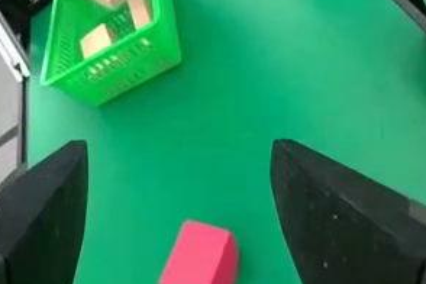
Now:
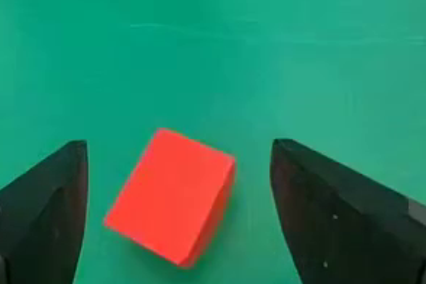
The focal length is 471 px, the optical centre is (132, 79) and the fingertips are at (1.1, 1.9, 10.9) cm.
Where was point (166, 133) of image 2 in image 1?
[192, 222]
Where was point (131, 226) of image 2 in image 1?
out of view
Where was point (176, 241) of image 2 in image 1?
out of view
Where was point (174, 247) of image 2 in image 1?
out of view
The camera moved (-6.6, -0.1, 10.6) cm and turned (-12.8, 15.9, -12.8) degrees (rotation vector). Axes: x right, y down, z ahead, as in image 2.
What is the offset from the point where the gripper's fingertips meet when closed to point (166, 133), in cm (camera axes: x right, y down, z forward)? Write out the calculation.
Same point in image 1: (192, 222)
Lens distortion: small
Without the rotation = (192, 222) rotated by (12.8, -15.9, 12.8) degrees = (40, 109)
Shift in x = 40 - 166 = -126 px
Pixels from centre = 40 - 132 = -92 px
Depth = (focal length × move right - pixels from centre × move ahead) / shift = (471 × (-6.6) - (-92) × 10.6) / (-126) = (-3108.6 - (-975.2)) / (-126) = -2133.4 / (-126) = 16.9 cm
Right of the camera = (x - centre x) × depth / focal length = (166 - 132) × 16.9 / 471 = 1.2 cm
Down from the camera = (y - centre y) × depth / focal length = (133 - 79) × 16.9 / 471 = 1.9 cm
Offset = (right, down, depth) - fingertips = (1.2, 1.9, 16.9) - (1.1, 1.9, 10.9) = (0.1, 0.0, 6.0) cm
If I closed now, would that point be between the fingertips? no
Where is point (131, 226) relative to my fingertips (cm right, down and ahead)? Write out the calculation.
Same point in image 1: out of view, so can't triangulate
Depth ≈ 15.1 cm
Right of the camera = (x - centre x) × depth / focal length = (131 - 132) × 15.1 / 471 = 0.0 cm
Down from the camera = (y - centre y) × depth / focal length = (226 - 79) × 15.1 / 471 = 4.7 cm
Offset = (right, down, depth) - fingertips = (0.0, 4.7, 15.1) - (1.1, 1.9, 10.9) = (-1.1, 2.8, 4.2) cm
If I closed now, would that point be between the fingertips? no
